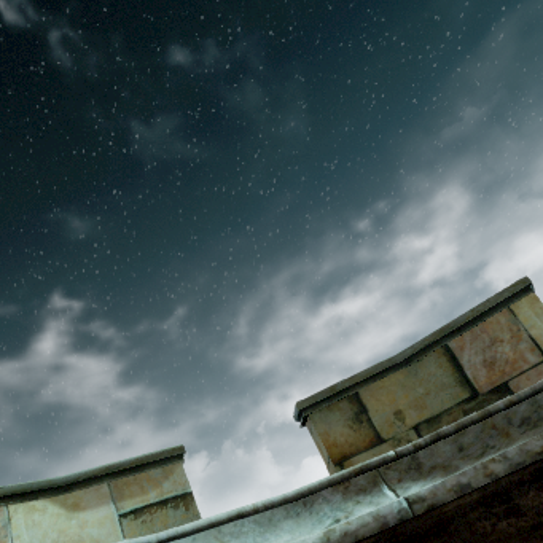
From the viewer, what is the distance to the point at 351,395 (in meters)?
4.82

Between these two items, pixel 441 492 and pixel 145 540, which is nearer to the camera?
pixel 145 540

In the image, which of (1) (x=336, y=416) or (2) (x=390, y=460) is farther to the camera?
(1) (x=336, y=416)

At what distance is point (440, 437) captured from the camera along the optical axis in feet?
6.02

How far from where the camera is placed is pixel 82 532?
148 inches

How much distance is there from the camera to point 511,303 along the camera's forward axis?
185 inches

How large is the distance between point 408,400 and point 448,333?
72 centimetres

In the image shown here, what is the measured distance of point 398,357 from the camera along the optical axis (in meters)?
4.87

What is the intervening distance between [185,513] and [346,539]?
3.03 meters

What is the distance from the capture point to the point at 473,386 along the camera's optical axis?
454 cm

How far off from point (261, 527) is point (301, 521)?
0.49 ft

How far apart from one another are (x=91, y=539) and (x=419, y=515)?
10.5 ft

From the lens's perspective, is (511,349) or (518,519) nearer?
(518,519)

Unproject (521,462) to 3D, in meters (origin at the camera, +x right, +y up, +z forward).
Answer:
(0.84, -0.65, 1.64)

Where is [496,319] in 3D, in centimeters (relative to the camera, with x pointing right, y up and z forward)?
(204, -48, 471)

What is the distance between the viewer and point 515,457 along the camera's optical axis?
1655 millimetres

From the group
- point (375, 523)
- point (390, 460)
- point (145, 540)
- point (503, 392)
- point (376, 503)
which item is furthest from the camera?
point (503, 392)

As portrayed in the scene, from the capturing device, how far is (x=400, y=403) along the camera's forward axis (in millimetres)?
4682

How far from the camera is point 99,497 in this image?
13.1 feet

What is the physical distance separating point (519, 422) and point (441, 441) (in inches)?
11.1

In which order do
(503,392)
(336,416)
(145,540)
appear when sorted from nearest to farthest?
(145,540) < (503,392) < (336,416)

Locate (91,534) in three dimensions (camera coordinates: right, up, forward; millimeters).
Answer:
(-1462, -2143, 3764)

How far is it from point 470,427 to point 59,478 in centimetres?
347
